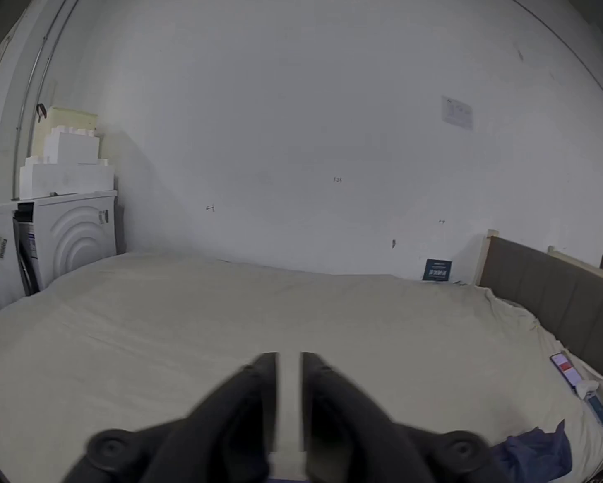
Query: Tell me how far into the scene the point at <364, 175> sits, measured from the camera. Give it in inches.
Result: Approx. 44.1in.
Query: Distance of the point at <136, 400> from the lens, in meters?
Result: Approx. 0.285m.
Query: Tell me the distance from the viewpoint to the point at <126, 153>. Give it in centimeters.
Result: Approx. 112.0cm.
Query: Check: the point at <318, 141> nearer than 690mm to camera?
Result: No.
